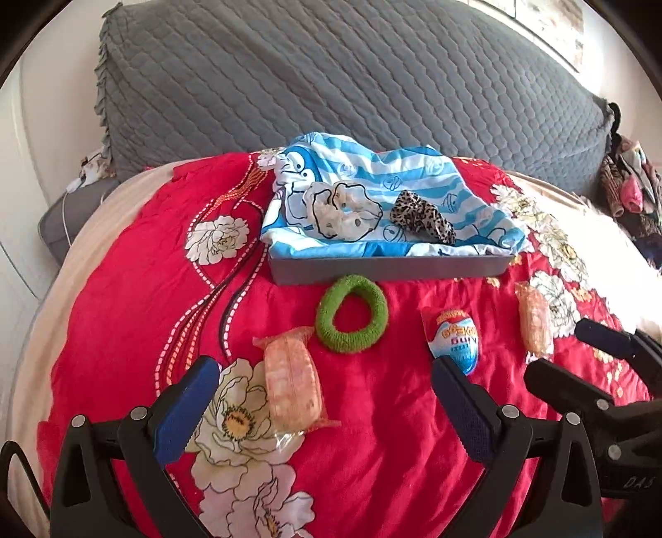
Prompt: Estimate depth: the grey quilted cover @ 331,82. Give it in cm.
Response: 48.4 centimeters.

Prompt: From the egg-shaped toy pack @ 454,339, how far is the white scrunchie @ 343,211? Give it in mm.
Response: 200 millimeters.

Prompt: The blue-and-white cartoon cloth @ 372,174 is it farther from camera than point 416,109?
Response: No.

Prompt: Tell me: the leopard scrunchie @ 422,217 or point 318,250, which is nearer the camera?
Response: Point 318,250.

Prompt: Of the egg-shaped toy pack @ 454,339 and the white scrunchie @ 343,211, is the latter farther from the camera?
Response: Yes.

